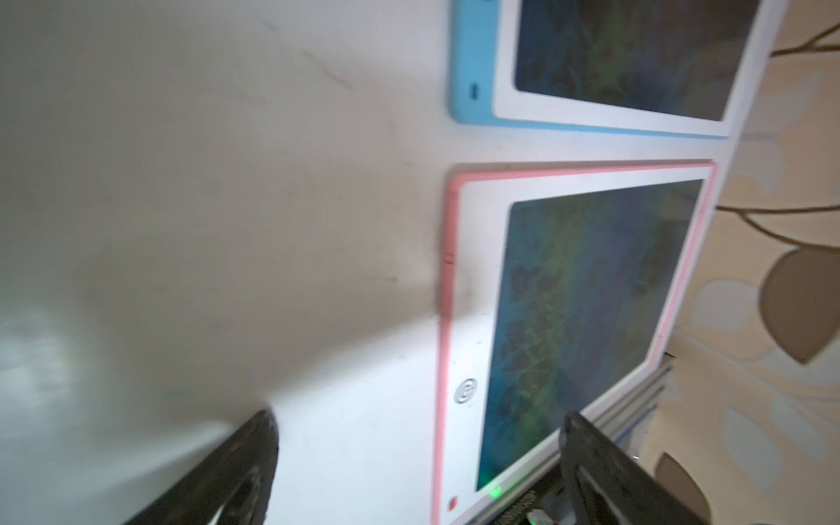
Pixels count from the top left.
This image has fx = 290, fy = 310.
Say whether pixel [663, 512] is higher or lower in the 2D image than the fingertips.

lower

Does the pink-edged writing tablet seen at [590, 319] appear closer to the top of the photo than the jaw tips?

yes

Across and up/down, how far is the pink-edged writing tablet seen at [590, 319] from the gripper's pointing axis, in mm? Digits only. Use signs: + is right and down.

(113, 31)

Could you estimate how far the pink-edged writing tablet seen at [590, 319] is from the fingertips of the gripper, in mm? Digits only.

149

